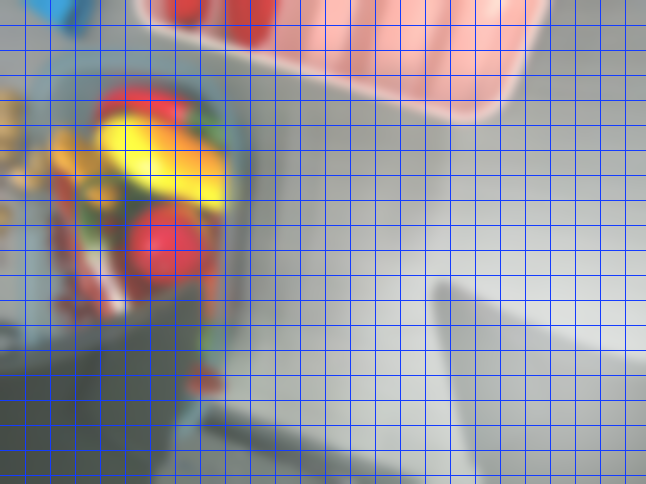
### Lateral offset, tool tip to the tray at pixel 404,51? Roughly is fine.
Measured sideways from the fingers, the position of the tray at pixel 404,51 is 7 centimeters right.

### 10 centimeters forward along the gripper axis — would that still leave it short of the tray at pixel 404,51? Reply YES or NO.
YES

